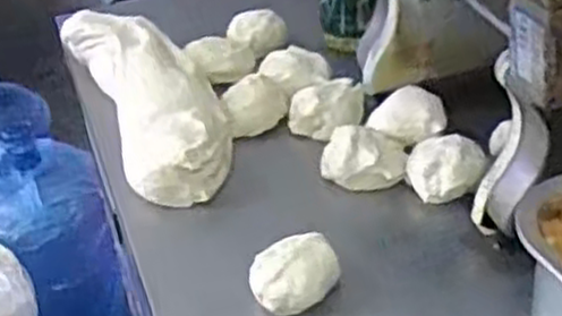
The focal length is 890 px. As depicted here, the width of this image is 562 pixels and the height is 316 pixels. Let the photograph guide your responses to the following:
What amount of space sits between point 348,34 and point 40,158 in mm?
701

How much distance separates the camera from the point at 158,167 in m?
0.837

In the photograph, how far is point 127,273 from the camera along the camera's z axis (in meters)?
1.167

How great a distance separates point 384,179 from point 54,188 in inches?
33.11

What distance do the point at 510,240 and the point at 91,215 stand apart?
90.9 centimetres

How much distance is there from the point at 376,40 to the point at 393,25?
2.2cm

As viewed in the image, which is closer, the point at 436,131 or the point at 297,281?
the point at 297,281

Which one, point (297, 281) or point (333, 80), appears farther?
point (333, 80)

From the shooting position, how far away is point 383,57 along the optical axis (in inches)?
36.64

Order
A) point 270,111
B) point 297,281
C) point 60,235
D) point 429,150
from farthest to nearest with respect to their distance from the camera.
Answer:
point 60,235 → point 270,111 → point 429,150 → point 297,281

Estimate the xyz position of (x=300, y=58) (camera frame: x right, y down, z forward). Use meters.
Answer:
(0.020, -0.106, 0.965)

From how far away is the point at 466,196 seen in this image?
2.637ft

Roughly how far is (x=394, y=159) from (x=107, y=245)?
0.810m

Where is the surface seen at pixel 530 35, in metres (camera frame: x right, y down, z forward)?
(0.166, -0.081, 0.623)

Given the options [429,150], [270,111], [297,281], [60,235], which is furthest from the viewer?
[60,235]

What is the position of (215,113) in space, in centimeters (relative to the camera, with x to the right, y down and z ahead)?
(-6.5, -4.4, 88.3)

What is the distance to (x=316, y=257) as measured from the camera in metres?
0.723

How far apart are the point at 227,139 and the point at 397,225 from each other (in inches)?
7.43

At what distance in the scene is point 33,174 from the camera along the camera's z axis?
4.939 feet

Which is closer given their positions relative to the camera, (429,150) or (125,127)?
(429,150)

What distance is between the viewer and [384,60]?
933 millimetres

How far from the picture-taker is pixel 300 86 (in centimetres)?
94.0

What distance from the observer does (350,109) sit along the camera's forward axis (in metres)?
0.899
